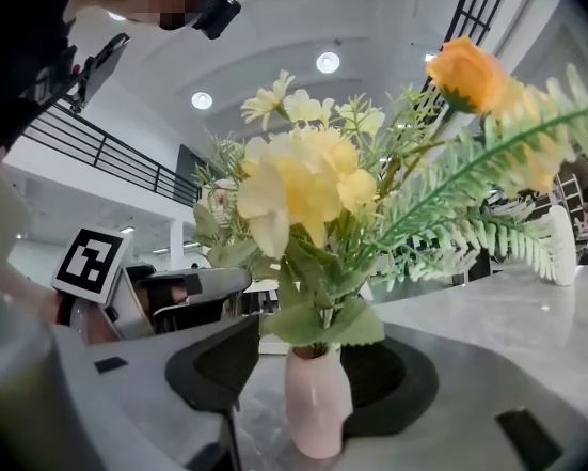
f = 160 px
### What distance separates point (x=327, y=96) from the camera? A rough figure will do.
412 cm

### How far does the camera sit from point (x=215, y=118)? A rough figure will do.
421 cm

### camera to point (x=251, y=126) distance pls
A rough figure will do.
491 cm

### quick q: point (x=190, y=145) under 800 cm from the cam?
yes

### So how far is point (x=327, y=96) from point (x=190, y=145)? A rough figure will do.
471 cm

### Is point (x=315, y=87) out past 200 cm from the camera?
yes

